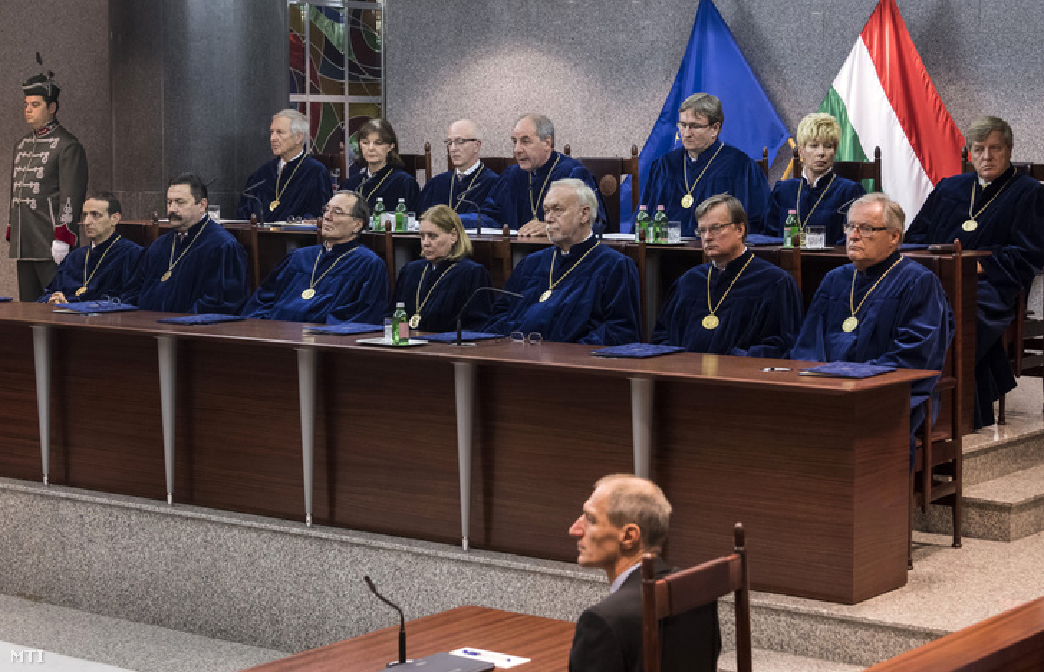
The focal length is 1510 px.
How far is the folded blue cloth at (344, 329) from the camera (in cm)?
599.6
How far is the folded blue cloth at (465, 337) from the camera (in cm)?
569.1
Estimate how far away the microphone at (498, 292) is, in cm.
554.3
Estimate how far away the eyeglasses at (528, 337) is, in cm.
571.5
